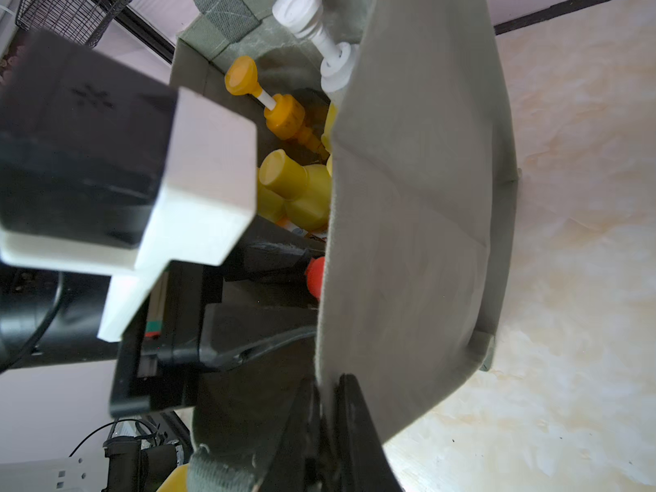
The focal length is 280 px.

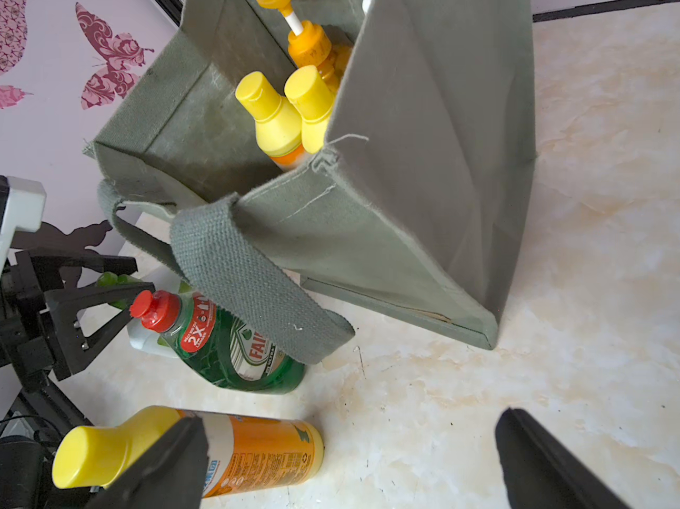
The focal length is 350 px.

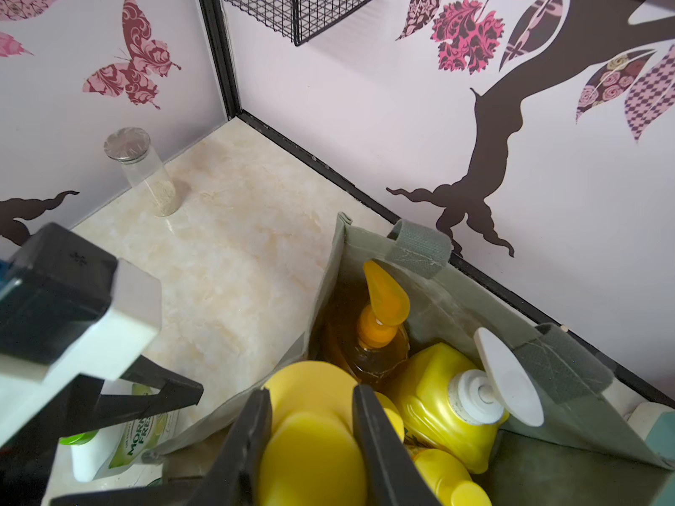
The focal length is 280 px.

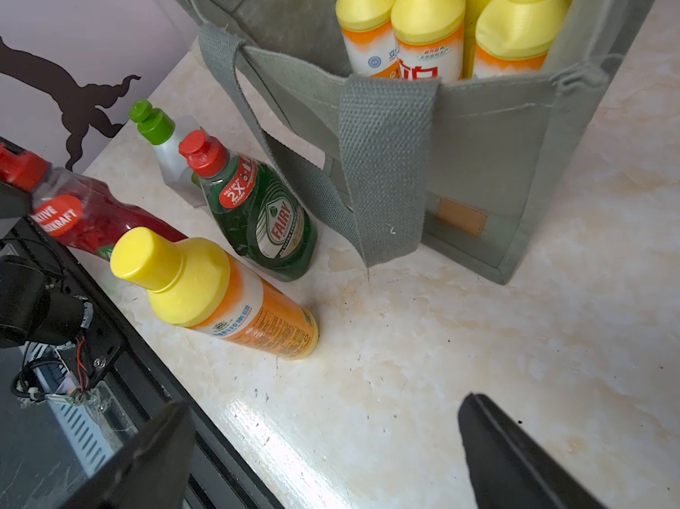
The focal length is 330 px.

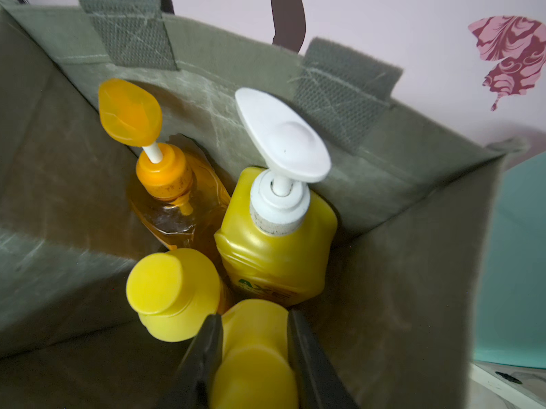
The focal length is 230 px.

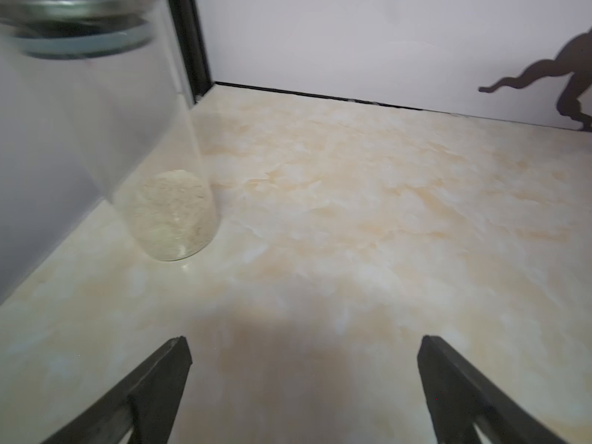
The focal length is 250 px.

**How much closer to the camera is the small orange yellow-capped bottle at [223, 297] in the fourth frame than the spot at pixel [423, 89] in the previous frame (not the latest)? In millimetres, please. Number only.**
174

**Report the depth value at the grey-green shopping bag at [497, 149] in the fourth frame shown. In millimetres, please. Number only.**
170

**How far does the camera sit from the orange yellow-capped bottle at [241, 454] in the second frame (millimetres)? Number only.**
280

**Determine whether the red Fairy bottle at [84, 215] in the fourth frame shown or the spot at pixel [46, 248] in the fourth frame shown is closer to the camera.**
red Fairy bottle at [84, 215] in the fourth frame shown

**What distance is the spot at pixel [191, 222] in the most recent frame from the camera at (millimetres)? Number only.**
182

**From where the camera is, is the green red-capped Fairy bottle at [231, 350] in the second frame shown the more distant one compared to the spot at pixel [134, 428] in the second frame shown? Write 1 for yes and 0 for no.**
1

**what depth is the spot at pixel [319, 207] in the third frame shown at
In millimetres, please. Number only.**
588

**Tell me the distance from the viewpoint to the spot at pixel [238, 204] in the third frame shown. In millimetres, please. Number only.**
570

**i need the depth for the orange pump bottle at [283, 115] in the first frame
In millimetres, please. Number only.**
242

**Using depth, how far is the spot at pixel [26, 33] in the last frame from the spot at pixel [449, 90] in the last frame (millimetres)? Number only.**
466

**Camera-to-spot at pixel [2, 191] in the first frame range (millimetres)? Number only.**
49

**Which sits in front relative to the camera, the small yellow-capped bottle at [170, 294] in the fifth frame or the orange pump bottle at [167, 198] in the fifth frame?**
small yellow-capped bottle

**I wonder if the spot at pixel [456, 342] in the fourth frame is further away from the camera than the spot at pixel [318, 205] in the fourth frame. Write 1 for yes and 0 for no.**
1

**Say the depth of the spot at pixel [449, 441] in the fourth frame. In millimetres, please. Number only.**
316

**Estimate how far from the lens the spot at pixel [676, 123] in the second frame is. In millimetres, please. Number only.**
338

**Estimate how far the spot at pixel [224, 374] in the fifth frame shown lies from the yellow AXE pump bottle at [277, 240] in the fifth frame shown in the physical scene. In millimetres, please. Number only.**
89

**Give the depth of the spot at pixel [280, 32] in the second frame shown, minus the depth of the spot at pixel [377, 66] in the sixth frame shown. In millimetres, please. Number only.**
-53

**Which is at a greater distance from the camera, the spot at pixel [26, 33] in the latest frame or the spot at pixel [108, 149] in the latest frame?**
spot at pixel [108, 149] in the latest frame

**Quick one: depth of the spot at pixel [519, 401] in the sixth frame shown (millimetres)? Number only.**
145

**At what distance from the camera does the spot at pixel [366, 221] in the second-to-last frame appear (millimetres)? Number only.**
162

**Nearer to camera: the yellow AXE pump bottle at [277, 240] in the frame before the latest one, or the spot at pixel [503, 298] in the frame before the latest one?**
yellow AXE pump bottle at [277, 240] in the frame before the latest one

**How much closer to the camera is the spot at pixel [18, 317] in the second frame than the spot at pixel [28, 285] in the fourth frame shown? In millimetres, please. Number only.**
101

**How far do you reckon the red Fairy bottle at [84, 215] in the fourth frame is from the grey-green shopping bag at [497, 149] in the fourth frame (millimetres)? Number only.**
267

